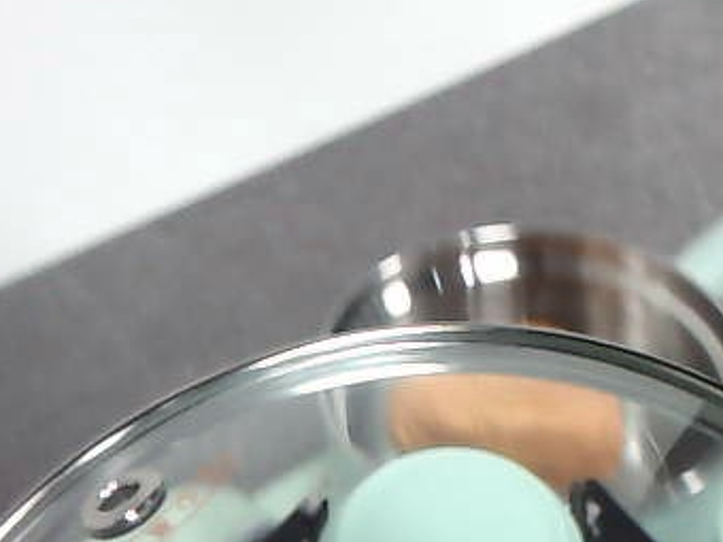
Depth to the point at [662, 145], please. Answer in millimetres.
Around 737 mm.
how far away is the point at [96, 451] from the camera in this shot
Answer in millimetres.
I'd say 171 mm.
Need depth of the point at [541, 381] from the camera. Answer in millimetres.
That's 183 mm.
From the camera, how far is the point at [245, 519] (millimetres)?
Depth: 169 mm.
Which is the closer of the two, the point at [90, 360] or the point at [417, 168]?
The point at [90, 360] is nearer.
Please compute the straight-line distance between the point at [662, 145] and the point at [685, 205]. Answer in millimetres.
About 85 mm apart.
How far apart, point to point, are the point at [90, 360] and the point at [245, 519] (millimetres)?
The distance is about 448 mm.
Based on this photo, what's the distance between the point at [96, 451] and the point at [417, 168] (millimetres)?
Approximately 588 mm.
